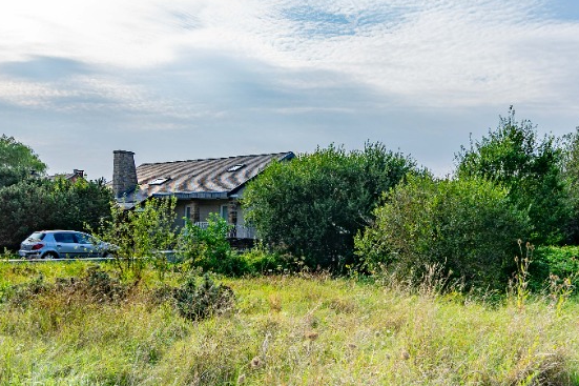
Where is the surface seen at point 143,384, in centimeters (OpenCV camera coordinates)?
(-118, 157, 564)

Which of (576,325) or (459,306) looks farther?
(459,306)

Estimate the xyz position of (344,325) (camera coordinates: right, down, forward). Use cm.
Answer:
(59, 140, 713)

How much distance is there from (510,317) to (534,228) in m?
11.4

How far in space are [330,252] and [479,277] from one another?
22.3 feet

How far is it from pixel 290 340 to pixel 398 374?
131 centimetres

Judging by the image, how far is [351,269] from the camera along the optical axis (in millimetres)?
15031

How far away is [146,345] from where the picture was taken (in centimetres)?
705

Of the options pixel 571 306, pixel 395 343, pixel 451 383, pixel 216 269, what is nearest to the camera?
pixel 451 383

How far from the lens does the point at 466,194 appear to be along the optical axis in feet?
47.1

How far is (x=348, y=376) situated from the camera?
4.45m

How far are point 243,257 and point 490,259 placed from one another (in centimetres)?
735

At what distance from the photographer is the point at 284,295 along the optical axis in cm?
1101

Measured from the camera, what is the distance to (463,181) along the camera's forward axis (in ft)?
49.5

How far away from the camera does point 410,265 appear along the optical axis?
13831 millimetres

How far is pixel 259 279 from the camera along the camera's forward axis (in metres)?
14.9

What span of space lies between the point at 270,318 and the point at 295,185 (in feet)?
41.7

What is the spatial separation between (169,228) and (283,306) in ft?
12.6

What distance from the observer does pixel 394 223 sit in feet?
47.2

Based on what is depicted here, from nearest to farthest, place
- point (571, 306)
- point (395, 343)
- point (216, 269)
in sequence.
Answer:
point (395, 343) → point (571, 306) → point (216, 269)

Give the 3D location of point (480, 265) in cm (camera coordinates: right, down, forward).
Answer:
(396, 150, 1379)

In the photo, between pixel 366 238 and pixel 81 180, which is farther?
pixel 81 180
